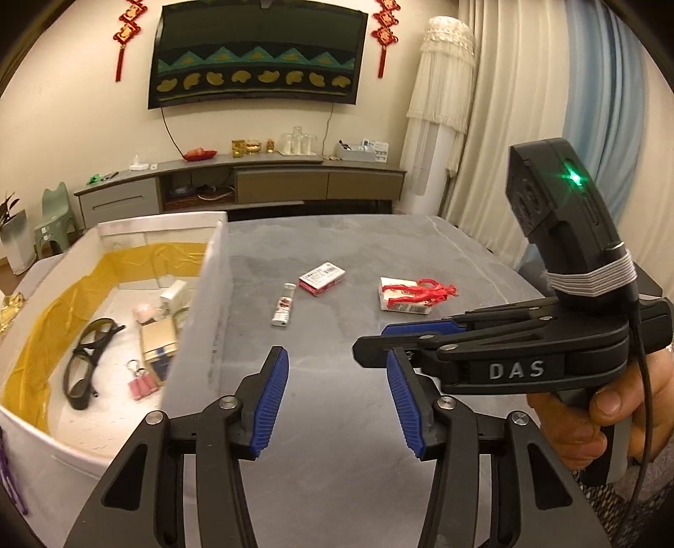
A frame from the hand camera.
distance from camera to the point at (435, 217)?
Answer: Depth: 772 mm.
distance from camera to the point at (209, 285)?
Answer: Depth: 213 mm.
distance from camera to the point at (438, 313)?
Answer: Depth: 384 mm.
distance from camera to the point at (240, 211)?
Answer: Depth: 1600 mm.
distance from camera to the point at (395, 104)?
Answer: Depth: 1697 mm.
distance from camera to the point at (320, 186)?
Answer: Depth: 1569 mm.
